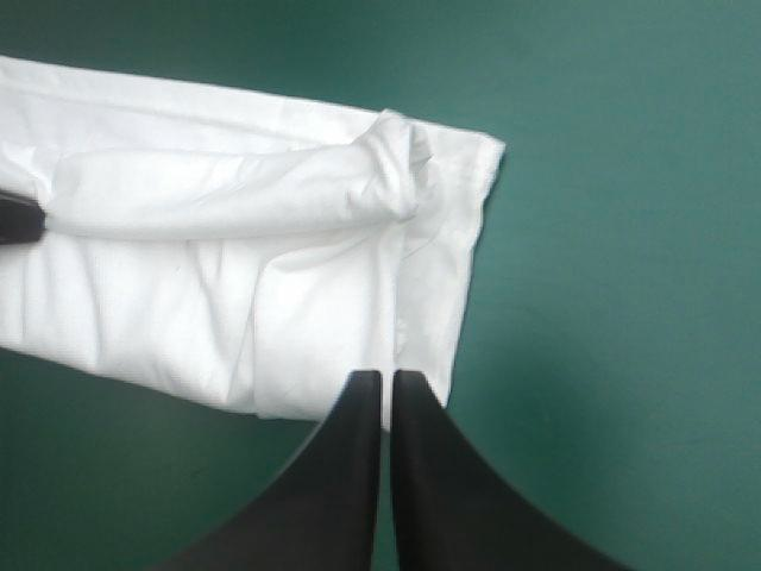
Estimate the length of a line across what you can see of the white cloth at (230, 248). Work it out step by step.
Physical size ~ 17.4 cm
Opposite edges: (208, 403), (253, 91)
Apparent size = sqrt((253 - 208)**2 + (403 - 91)**2) = 315 px
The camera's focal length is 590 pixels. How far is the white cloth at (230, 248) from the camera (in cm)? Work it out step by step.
Depth = focal length * physical size / apparent size = 590 * 17.4 / 315 = 32.6 cm
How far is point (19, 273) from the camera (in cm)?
35.6
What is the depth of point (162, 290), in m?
0.326
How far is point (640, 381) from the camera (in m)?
0.261
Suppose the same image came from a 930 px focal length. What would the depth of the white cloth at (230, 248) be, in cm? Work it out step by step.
Depth = focal length * physical size / apparent size = 930 * 17.4 / 315 = 51.4 cm
